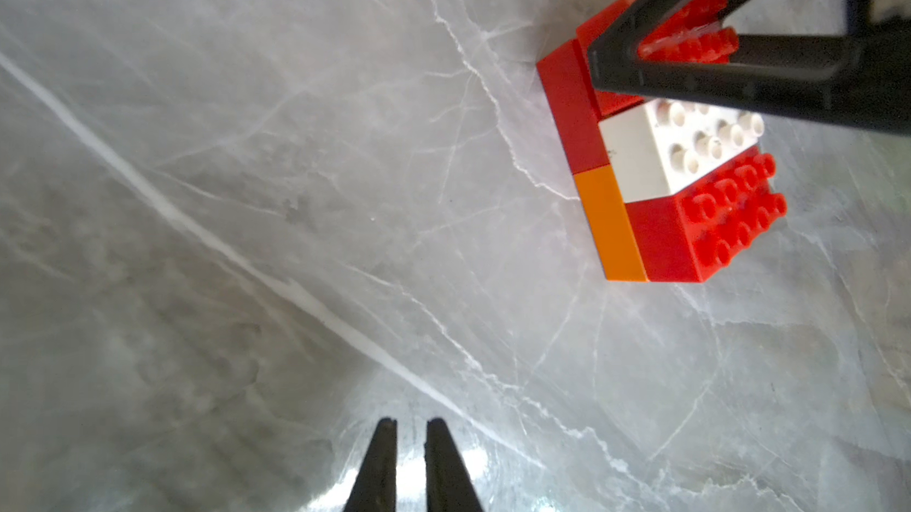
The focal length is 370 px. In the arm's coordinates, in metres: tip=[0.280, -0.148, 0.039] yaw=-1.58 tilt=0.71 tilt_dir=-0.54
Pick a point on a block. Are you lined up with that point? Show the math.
Block: pixel (642, 160)
Spot straight below the gripper: (374, 408)
Offset right in the image: about 0.092 m
Offset up in the image: about 0.080 m
Image right, in the arm's axes = (cos(yaw), sin(yaw)) = (cos(-1.58), sin(-1.58)) = (-0.009, -1.000)
Image up, in the arm's axes = (-sin(yaw), cos(yaw)) = (1.000, -0.009)
Move = offset right * image right + offset up * image up = 0.092 * (-0.009, -1.000) + 0.080 * (1.000, -0.009) = (0.079, -0.093) m
Target = tip + move = (0.280, -0.148) + (0.079, -0.093) = (0.359, -0.241) m
Distance to move = sqrt(0.079^2 + (-0.093)^2) = 0.122 m
Lined up (within 0.02 m)? 0.122 >= 0.02, so no
